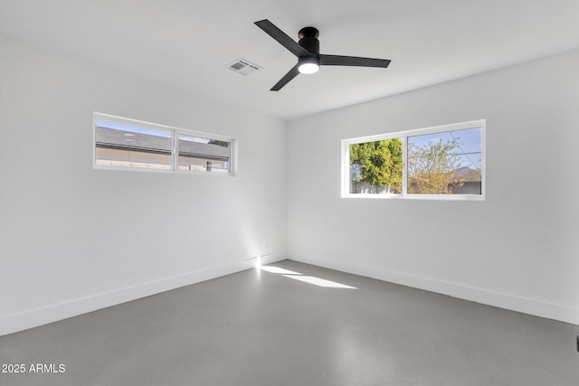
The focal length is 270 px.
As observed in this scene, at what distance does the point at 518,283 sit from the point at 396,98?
2.61 metres

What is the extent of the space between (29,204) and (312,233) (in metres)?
3.63

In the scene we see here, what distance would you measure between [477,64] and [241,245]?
12.6ft

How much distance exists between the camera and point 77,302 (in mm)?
2693

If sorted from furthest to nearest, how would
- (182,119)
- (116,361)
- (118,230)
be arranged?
(182,119) > (118,230) > (116,361)

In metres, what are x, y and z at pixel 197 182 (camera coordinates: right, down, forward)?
(-1.30, -0.15, 3.77)

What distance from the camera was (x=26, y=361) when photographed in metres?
1.97

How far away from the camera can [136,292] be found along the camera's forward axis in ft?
10.2

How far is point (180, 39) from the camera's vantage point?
236cm

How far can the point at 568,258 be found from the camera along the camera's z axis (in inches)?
102

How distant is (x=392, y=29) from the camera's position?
221 cm

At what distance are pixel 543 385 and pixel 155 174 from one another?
397 centimetres

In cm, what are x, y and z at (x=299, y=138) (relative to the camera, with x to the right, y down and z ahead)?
(19, -99, 489)

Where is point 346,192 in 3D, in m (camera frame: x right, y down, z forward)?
(0.93, -0.01, 4.38)

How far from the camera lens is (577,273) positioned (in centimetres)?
255

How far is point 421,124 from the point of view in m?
3.51

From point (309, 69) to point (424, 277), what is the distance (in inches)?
115

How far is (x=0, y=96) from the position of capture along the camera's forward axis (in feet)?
7.64

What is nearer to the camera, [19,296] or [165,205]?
[19,296]

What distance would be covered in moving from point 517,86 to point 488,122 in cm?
42

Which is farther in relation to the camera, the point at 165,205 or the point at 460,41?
the point at 165,205

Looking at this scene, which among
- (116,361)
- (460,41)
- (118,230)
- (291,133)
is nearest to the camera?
(116,361)

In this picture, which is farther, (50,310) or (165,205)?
(165,205)
